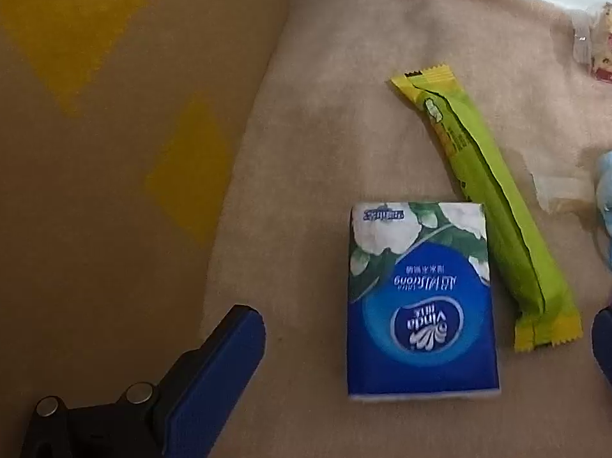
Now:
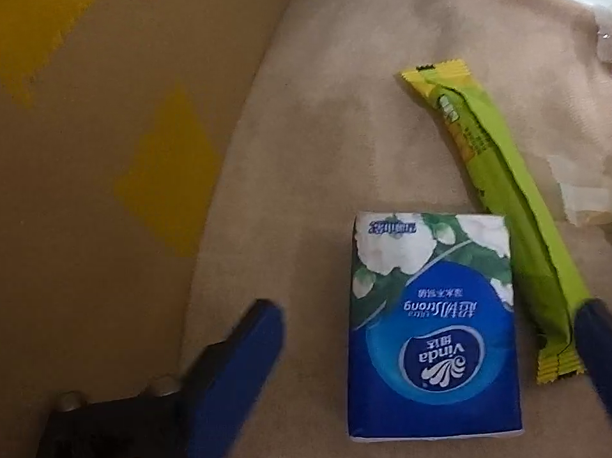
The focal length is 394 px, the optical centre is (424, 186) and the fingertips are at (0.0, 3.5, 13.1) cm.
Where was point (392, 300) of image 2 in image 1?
[384, 276]
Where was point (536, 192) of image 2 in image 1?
[511, 183]
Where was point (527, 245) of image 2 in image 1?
[503, 228]
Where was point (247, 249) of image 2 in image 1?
[258, 239]
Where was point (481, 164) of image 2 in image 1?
[462, 159]
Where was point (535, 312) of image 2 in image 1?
[510, 287]
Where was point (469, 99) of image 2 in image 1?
[451, 101]
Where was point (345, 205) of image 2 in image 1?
[344, 197]
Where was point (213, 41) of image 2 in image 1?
[223, 54]
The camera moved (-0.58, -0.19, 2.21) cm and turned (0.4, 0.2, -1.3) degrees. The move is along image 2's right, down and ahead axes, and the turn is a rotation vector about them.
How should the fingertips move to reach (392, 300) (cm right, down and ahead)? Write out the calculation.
Match in image 1: (384, 276)
Lens distortion: small
Without the rotation = (384, 276) rotated by (-0.4, -0.2, 1.3) degrees = (380, 278)
Shift in y = 278 - 300 = -22 px
Pixels from centre = 278 - 186 = 92 px
Depth = (focal length * move down - pixels from centre * move ahead) / shift = (394 * (-0.19) - 92 * 2.21) / (-22) = (-74.86 - 203.32) / (-22) = -278.18 / (-22) = 12.6 cm
Right of the camera = (x - centre x) * depth / focal length = (392 - 424) * 12.6 / 394 = -1.0 cm
Down from the camera = (y - centre y) * depth / focal length = (300 - 186) * 12.6 / 394 = 3.6 cm
Offset = (right, down, depth) - fingertips = (-1.0, 3.6, 12.6) - (0.0, 3.5, 13.1) = (-1.0, 0.1, -0.5) cm
Is that point where the fingertips would close? yes
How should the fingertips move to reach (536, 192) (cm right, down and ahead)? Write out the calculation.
Match in image 1: (511, 183)
Lens distortion: too large to triangulate
Depth: about 14.9 cm
Right of the camera = (x - centre x) * depth / focal length = (536 - 424) * 14.9 / 394 = 4.2 cm
Down from the camera = (y - centre y) * depth / focal length = (192 - 186) * 14.9 / 394 = 0.2 cm
Offset = (right, down, depth) - fingertips = (4.2, 0.2, 14.9) - (0.0, 3.5, 13.1) = (4.2, -3.3, 1.8) cm
Is that point where the fingertips would close? no
